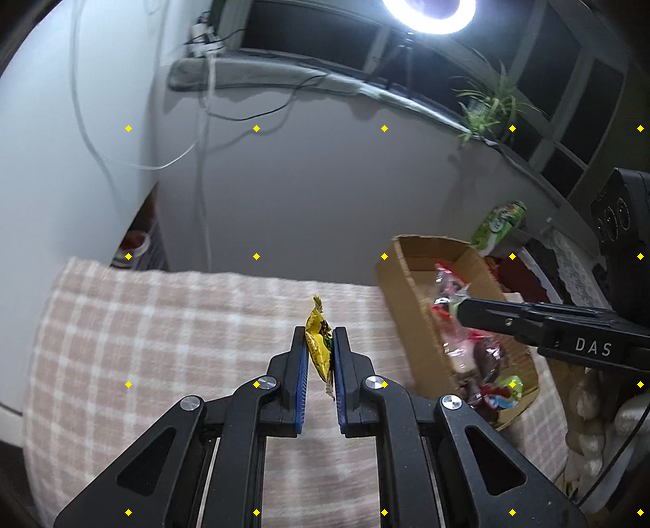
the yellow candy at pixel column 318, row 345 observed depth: 103 millimeters
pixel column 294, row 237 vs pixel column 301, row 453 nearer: pixel column 301, row 453
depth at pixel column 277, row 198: 654 millimeters
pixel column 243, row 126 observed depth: 489 millimeters
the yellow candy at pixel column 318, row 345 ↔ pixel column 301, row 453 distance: 150 millimeters
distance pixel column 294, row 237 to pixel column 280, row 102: 413 millimeters
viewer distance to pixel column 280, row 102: 457 millimeters
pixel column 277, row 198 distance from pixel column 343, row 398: 639 millimeters
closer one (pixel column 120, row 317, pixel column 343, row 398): pixel column 343, row 398
